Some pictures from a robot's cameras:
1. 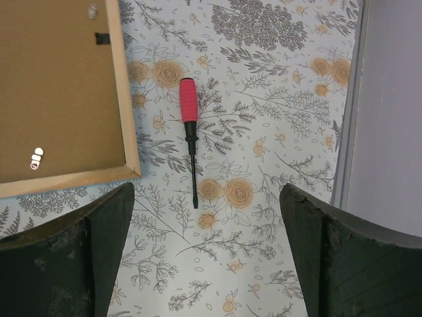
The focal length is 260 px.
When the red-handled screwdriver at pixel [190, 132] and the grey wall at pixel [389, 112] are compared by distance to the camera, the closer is the red-handled screwdriver.
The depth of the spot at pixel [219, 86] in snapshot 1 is 14.0 in.
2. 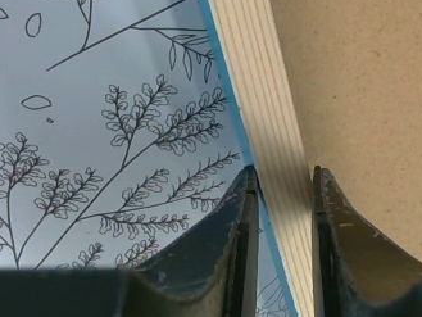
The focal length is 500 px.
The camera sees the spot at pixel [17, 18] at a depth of 5.2 in.
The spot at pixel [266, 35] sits 4.9 in from the camera.
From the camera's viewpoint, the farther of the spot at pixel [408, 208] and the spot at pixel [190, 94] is the spot at pixel [408, 208].
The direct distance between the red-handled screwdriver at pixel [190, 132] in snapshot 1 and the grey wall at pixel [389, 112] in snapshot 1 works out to 11.9 in.
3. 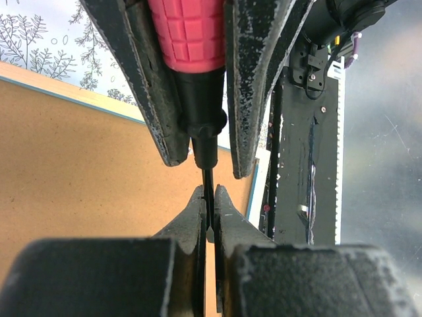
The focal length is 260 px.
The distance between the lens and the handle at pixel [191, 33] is 2.4 in.
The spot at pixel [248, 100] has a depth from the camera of 2.7 in.
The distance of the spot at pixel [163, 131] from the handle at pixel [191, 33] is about 1.3 in.
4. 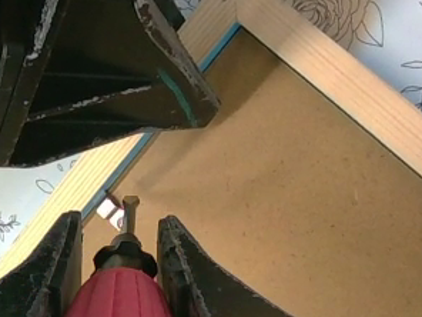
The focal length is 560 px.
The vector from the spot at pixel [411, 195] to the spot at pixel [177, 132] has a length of 3.3 in.
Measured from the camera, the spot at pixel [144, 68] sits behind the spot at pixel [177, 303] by 2.4 in.
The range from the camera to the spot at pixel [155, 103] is 7.0 in.
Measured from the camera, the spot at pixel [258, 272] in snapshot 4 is 8.3 in away.
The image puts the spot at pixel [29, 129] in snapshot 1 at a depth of 11.4 in.
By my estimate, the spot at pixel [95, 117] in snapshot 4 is 6.8 in from the camera.
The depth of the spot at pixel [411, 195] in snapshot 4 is 7.6 in.
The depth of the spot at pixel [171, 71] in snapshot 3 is 2.9 in.
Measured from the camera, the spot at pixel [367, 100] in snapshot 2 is 5.9 in away.
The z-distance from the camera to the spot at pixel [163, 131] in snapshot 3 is 3.3 in.
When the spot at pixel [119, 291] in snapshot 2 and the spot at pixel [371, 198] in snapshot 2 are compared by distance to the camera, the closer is the spot at pixel [119, 291] in snapshot 2.
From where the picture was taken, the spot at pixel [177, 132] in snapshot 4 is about 8.5 in away.
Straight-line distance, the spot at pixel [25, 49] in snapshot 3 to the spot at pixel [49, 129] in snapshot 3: 3.5 in.
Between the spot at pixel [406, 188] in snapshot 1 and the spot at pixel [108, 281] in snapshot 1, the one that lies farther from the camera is the spot at pixel [406, 188] in snapshot 1.
